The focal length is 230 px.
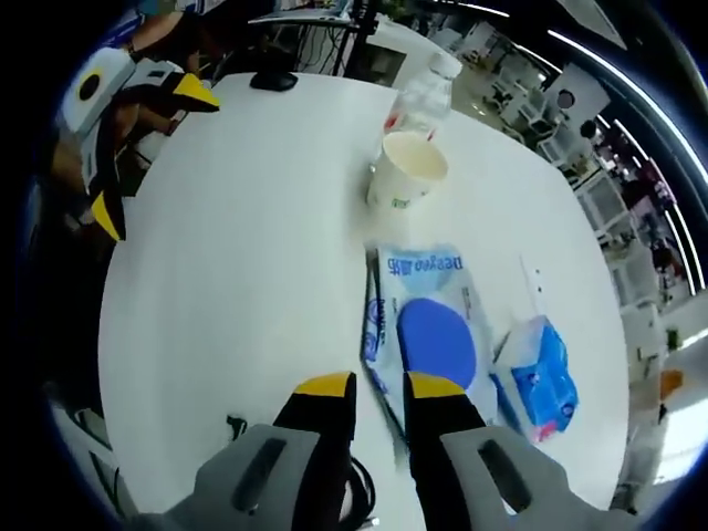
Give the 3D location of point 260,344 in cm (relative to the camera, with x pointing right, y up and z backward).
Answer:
(-9.9, -6.5, -17.8)

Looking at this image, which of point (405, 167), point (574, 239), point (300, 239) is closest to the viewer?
point (405, 167)

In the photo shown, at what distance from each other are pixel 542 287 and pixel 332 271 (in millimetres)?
347

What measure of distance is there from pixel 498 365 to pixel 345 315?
169 millimetres

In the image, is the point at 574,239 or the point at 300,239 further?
the point at 574,239

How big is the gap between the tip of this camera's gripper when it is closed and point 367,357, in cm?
6.8

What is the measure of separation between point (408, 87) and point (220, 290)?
27.8 cm

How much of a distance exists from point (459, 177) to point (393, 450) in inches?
15.80

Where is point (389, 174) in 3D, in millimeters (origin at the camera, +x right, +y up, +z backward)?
(13, 90, -209)

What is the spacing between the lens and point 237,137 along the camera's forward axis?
256 mm

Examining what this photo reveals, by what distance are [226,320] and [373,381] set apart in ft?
0.470

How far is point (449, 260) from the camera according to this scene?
0.255 meters

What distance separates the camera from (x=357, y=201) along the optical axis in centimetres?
27.1

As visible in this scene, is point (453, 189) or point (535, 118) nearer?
point (453, 189)

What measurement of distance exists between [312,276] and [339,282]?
26 mm

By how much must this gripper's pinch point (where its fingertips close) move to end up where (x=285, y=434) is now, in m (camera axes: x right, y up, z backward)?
(-0.040, 0.002, 0.069)

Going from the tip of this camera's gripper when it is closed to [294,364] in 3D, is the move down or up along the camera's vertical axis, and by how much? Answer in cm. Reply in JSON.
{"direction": "down", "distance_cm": 2.6}

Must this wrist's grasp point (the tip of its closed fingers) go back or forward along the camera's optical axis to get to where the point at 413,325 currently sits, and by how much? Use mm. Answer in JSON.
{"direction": "forward", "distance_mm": 85}

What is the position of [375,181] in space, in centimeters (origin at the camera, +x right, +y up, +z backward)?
(0.0, 9.2, -23.7)

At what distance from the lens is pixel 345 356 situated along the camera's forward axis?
199 mm

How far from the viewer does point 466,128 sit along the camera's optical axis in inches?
19.05

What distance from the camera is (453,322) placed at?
0.742 ft

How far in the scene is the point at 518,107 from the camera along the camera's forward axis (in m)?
2.221

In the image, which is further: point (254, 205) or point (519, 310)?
point (519, 310)

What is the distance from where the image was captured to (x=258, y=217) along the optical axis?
0.223m

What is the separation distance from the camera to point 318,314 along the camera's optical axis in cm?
20.6

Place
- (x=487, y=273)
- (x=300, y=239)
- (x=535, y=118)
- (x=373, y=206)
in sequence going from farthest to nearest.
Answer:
(x=535, y=118)
(x=487, y=273)
(x=373, y=206)
(x=300, y=239)
